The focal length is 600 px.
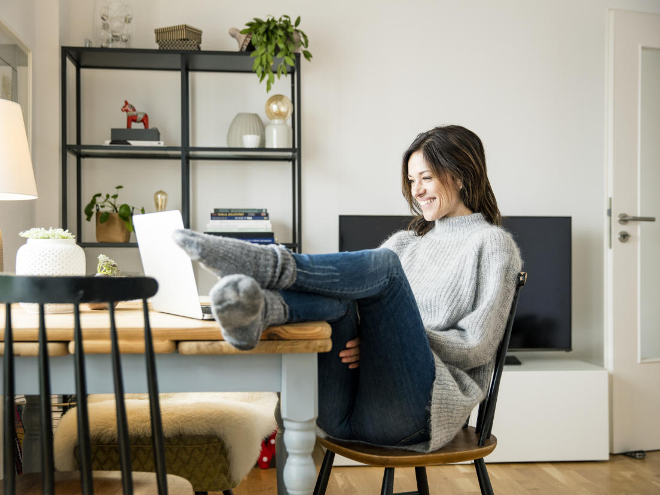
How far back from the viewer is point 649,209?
300cm

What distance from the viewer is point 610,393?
287 cm

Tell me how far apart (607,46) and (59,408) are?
2978 millimetres

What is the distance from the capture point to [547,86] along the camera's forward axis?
10.4 feet

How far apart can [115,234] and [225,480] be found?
56.9 inches

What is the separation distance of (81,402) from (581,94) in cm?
312

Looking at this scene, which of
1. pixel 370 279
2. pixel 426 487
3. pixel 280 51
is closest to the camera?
pixel 370 279

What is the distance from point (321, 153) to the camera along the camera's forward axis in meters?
2.99

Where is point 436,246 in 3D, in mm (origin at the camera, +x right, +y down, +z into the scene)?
(287, -4, 1611)

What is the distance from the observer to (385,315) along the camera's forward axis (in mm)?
1146

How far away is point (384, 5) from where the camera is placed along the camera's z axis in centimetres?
304

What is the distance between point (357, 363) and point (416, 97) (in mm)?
2104

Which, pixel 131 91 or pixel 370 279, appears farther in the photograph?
pixel 131 91

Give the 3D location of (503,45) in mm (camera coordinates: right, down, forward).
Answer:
(902, -1055, 3128)

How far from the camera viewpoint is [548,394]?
107 inches

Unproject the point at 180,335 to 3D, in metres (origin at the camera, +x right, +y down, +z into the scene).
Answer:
(-0.24, 0.14, 0.94)

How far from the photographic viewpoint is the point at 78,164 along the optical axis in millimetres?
2800

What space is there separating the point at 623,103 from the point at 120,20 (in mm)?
2424

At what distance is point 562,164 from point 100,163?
2367 millimetres

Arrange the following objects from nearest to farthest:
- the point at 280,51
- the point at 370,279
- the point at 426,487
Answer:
the point at 370,279 < the point at 426,487 < the point at 280,51

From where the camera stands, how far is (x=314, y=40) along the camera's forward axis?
117 inches

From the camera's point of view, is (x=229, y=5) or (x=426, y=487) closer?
(x=426, y=487)

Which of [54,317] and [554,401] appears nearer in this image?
[54,317]
